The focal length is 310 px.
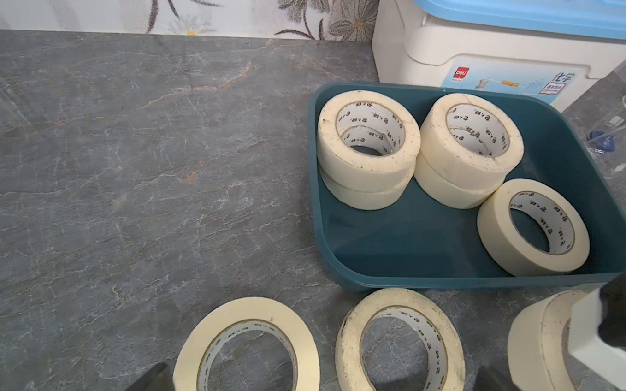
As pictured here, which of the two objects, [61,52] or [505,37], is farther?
[61,52]

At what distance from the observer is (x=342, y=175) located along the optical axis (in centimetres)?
33.7

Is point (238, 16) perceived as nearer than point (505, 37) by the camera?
No

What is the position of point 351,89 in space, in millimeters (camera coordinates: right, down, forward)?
(49, -124, 392)

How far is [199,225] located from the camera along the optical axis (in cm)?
34.7

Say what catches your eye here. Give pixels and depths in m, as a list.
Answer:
- single roll (493, 231): 0.356 m
- grey marble table (85, 174): 0.364 m
- white bin (468, 43): 0.362 m

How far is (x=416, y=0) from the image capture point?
336 millimetres

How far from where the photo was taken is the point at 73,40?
0.48 metres

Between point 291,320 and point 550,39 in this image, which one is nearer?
point 291,320

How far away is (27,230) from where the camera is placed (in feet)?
1.05

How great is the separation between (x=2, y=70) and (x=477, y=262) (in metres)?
0.66

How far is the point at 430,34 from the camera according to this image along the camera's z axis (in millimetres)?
354

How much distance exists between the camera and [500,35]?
0.35m

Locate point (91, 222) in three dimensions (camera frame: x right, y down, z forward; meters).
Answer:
(-0.236, 0.028, 0.334)

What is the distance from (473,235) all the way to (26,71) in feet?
2.06

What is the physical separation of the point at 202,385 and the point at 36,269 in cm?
20.2

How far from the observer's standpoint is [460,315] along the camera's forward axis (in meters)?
0.33

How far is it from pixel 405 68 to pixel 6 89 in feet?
1.70
